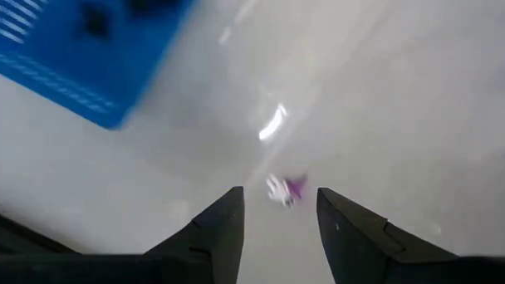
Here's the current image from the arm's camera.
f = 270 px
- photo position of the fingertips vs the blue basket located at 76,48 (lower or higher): lower
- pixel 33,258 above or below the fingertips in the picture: below
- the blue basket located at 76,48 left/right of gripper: left
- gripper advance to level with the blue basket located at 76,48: 13.0 cm
